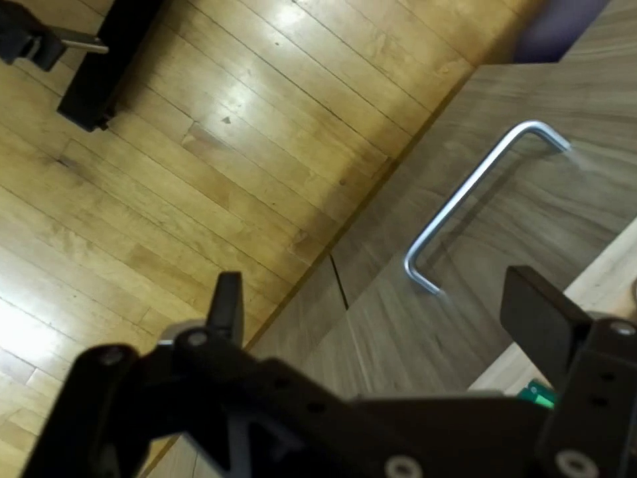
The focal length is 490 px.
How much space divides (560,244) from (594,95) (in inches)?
4.53

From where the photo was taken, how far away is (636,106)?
0.280 meters

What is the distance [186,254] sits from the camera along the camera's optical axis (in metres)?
1.032

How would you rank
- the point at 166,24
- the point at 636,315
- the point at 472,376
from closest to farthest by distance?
the point at 472,376 → the point at 636,315 → the point at 166,24

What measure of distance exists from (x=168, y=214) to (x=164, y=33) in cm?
35.1

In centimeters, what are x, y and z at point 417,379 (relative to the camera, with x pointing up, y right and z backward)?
(-8.4, 5.9, -29.6)

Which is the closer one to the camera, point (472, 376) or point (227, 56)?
point (472, 376)

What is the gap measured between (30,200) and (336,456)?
1.070 meters

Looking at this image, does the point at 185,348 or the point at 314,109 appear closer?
the point at 185,348

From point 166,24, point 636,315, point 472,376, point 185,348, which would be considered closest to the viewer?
point 185,348

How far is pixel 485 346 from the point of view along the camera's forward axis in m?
0.267

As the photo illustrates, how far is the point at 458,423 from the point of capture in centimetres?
9.3

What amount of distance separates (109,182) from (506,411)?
0.996 m

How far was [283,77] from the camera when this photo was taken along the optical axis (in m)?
0.945

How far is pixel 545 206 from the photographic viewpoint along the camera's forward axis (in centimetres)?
29.5

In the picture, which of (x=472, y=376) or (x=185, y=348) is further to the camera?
(x=472, y=376)

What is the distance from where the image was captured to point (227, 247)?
3.399ft

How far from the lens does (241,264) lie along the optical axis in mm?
1051

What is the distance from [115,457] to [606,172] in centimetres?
27.2

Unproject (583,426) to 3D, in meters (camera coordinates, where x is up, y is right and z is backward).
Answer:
(-0.030, 0.043, -0.082)

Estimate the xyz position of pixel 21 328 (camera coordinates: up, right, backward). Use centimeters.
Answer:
(-19.9, -66.1, -103.8)

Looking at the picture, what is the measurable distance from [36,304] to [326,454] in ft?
3.738

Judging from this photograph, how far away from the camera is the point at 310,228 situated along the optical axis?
1.038 metres
